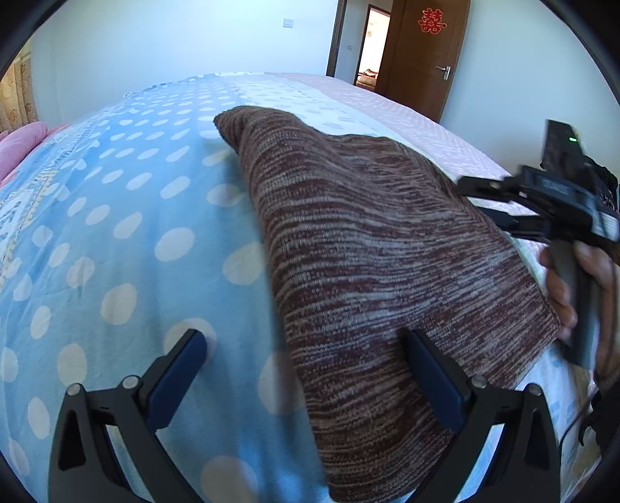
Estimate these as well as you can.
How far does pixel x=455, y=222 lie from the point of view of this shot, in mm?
140 mm or so.
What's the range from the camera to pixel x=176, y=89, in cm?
Close to 55.3 cm.
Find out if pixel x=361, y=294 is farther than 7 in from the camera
No.
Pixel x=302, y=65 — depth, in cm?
The camera is 153.1 cm from pixel x=302, y=65.
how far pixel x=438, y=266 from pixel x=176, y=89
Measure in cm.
Roughly 89.1 cm in a straight line.
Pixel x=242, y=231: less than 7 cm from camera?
No.
